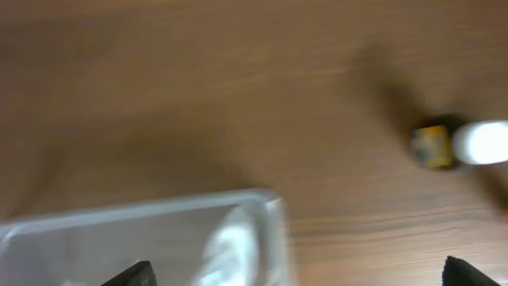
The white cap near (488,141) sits 20.3 centimeters from the gripper's fingertips.
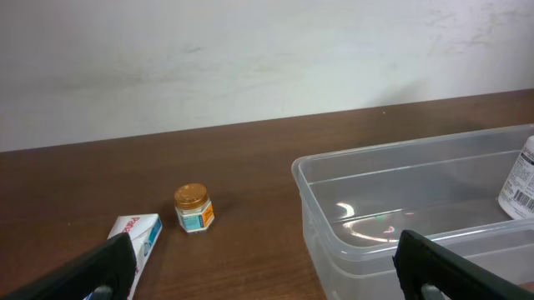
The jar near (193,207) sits 24.1 centimeters from the gripper's fingertips.
